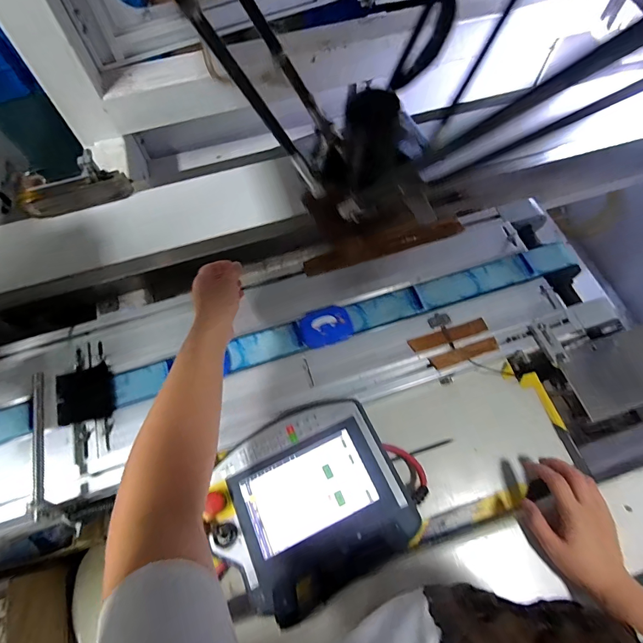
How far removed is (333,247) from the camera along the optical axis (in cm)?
60.7

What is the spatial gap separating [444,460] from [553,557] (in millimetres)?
163

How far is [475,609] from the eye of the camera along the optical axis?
0.27m

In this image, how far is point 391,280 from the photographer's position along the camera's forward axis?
0.65 m

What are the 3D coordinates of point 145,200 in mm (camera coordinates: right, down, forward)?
(-355, -244, 779)

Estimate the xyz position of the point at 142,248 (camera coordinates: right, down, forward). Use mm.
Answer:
(-359, -147, 776)

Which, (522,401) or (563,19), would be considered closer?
(522,401)

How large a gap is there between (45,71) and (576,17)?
3.292 feet

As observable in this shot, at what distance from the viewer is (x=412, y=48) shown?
1.780 feet

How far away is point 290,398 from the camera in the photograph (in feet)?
1.95

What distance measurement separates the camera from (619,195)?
3.928ft

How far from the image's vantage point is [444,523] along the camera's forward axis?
51.2cm

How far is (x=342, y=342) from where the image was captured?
600 millimetres

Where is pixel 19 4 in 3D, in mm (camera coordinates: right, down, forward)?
(-511, -536, 653)

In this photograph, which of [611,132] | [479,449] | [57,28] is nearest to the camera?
[479,449]

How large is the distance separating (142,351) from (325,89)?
0.76 m

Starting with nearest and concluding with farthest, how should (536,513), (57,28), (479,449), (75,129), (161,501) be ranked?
(161,501)
(536,513)
(479,449)
(57,28)
(75,129)

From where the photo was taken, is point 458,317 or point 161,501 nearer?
point 161,501

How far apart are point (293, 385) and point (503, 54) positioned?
78.7 centimetres

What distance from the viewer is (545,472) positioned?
0.48 m

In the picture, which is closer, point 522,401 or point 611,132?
point 522,401

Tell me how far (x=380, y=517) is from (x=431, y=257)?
416 mm

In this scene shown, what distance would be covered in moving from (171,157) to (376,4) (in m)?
0.65
